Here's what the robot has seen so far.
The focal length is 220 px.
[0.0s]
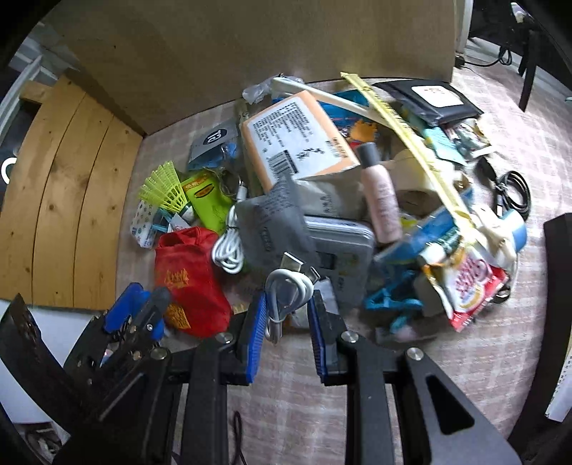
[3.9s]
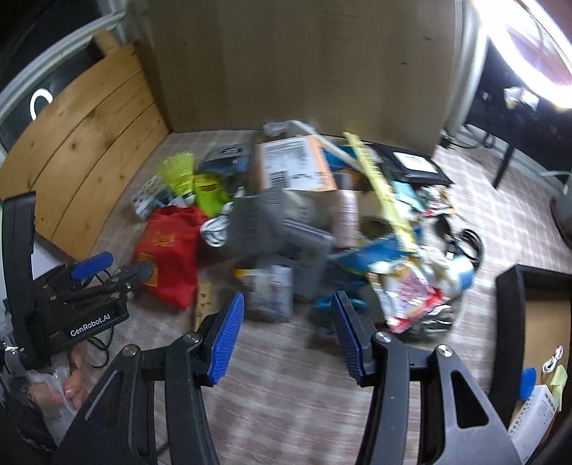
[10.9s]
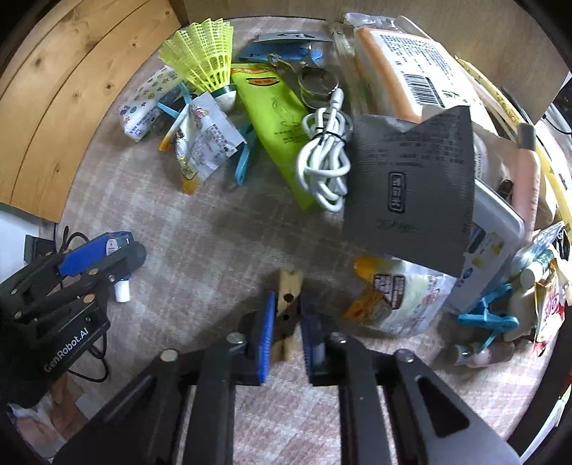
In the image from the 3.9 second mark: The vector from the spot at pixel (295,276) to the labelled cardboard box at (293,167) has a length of 12.9 cm.
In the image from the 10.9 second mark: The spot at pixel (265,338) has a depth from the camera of 8.0 cm.
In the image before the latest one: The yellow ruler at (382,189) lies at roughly 20.6 cm from the camera.
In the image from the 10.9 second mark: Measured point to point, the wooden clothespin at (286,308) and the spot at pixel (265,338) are 3.5 cm apart.
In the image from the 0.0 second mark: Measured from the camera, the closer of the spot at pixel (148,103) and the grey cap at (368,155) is the grey cap at (368,155).
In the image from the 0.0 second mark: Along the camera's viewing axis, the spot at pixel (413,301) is 14.6 cm out.
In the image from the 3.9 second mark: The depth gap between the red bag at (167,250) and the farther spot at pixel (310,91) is 9.8 cm.
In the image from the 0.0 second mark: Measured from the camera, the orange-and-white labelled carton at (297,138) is 18.6 cm away.
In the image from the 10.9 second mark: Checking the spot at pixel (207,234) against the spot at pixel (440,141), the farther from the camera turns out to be the spot at pixel (207,234).
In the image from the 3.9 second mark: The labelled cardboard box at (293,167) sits 25.3 cm from the camera.
